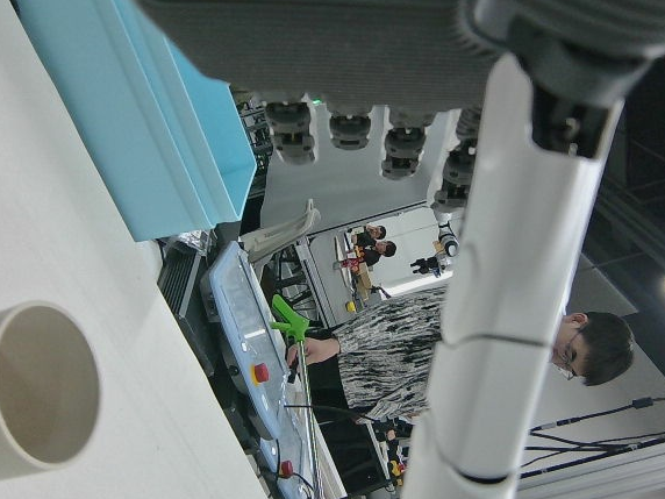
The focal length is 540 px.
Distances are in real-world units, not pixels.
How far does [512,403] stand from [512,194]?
1.51 inches

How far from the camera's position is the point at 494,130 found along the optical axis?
82mm

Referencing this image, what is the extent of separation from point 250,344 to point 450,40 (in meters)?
0.84

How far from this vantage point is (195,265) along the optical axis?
0.84 meters

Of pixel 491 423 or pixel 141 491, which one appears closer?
pixel 491 423

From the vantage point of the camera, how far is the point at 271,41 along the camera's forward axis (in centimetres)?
8.5

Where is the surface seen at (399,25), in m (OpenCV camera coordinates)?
(0.010, -0.034, 0.079)

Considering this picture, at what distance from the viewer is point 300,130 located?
17.7cm

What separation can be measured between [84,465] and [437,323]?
4.315 feet

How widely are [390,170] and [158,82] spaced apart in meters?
0.42

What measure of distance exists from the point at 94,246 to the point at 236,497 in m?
0.38

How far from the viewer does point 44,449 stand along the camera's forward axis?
26.5 cm

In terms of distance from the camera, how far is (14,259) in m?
0.41

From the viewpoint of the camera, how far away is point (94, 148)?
0.56 m

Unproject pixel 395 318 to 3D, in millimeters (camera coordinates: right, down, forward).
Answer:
(197, 213, 1668)

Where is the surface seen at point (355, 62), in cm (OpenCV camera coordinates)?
(0.4, -3.1, 8.8)

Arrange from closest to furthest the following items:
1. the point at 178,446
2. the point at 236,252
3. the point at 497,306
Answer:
1. the point at 497,306
2. the point at 178,446
3. the point at 236,252

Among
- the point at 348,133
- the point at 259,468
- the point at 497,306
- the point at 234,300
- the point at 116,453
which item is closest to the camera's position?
the point at 497,306

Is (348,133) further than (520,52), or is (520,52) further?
(348,133)

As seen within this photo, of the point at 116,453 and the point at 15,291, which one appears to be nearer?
the point at 15,291

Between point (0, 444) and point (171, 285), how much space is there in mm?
596

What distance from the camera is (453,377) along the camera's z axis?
97 millimetres

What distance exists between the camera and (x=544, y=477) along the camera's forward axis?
2.638ft
